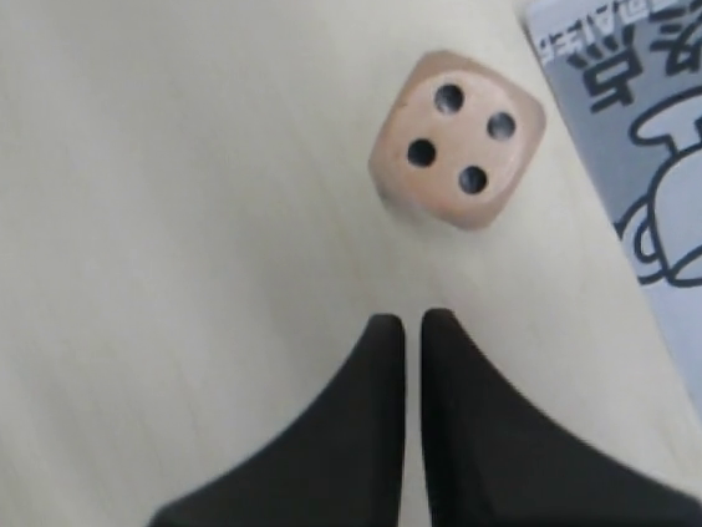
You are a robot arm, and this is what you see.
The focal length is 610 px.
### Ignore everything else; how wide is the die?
about 1.1 inches

